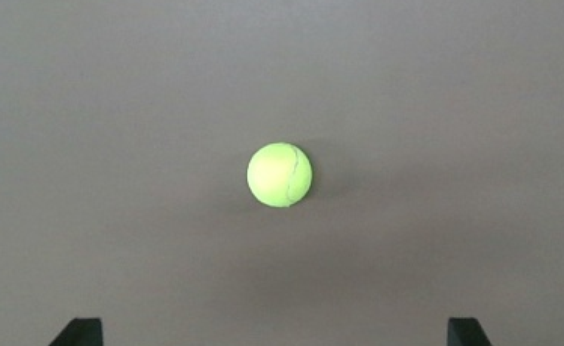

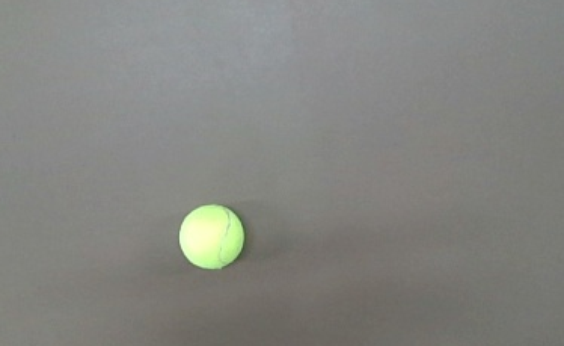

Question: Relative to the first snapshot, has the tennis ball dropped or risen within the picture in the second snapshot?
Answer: dropped

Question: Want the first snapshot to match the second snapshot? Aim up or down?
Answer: up

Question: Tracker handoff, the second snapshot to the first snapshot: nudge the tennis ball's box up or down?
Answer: up

